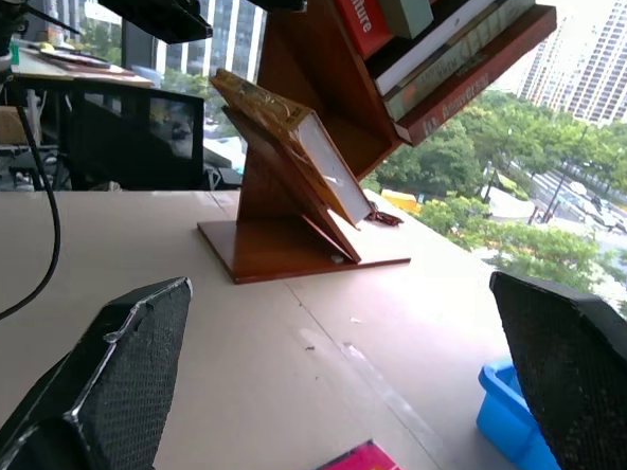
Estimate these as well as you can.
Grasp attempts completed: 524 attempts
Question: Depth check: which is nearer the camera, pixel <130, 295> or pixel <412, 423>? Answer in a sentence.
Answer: That would be pixel <130, 295>.

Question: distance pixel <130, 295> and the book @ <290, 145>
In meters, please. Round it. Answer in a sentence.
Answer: The distance is about 0.38 m.

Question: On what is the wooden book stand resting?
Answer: On the pale tabletop

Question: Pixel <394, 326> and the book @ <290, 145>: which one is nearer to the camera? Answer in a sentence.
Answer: That would be the book @ <290, 145>.

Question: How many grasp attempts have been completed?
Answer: A total of 524 grasp attempts have been completed.

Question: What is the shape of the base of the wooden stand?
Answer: The base is a flat, four-sided panel.

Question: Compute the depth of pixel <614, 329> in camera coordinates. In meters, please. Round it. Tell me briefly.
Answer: Looks like 0.07 m.

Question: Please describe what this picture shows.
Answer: The picture shows a tilted wooden stand holding several books on a pale tabletop, with black gripper fingers in the foreground and trees and tall buildings visible through a window.

